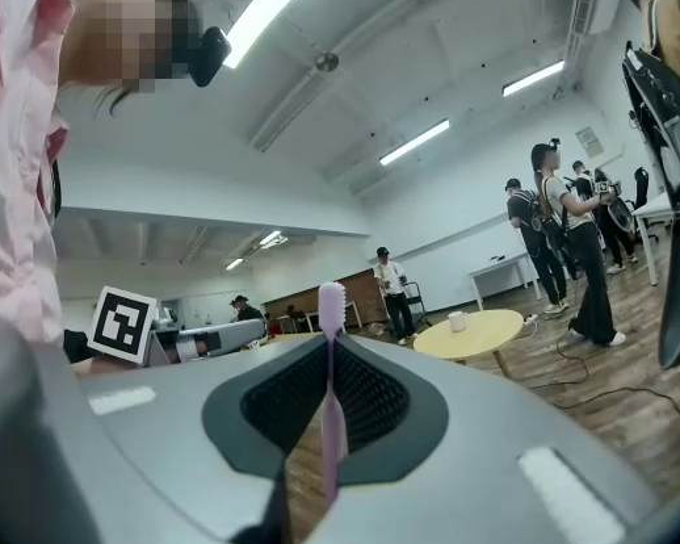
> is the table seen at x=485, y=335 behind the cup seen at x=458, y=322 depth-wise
no
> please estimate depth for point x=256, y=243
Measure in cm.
469.3
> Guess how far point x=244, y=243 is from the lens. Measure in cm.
535.2
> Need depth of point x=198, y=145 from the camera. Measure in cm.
160.7
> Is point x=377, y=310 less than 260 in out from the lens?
yes
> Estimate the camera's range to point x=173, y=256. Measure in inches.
197.9
